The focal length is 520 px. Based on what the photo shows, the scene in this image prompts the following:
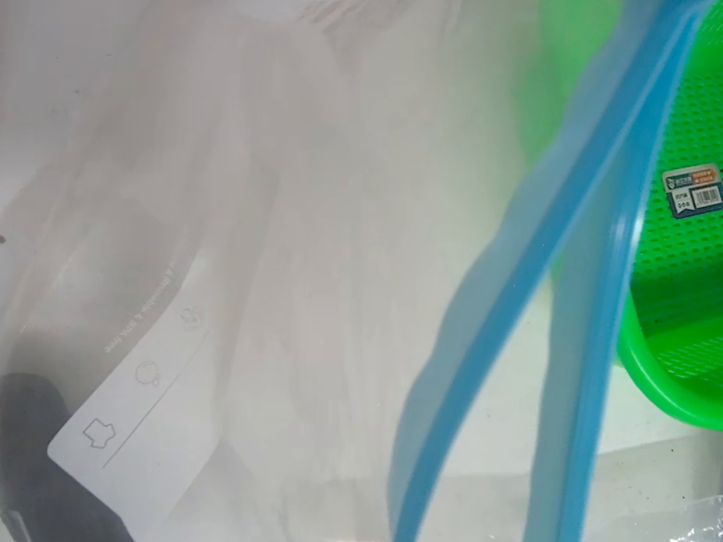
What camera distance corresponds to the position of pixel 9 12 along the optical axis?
0.988 feet

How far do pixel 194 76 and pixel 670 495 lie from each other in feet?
1.32

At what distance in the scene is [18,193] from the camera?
0.29 meters

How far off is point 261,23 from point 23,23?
0.13 m

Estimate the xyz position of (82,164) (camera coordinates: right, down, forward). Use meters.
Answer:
(-0.152, -0.054, 0.296)

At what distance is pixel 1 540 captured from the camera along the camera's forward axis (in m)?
0.26

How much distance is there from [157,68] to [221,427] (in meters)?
0.20

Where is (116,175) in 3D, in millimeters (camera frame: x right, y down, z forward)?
(-135, -49, 299)

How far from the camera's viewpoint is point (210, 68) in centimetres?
32.3

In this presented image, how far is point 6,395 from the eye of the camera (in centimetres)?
26.9

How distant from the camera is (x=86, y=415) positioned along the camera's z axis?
278mm

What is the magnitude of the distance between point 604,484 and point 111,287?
324 millimetres

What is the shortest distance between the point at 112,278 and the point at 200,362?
0.06 m

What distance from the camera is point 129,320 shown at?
0.948ft

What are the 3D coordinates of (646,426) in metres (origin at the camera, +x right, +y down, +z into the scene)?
(0.199, 0.102, 0.356)

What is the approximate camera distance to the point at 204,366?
29.3 cm

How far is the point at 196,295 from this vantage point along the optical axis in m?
0.30

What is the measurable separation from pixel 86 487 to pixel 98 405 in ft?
0.12
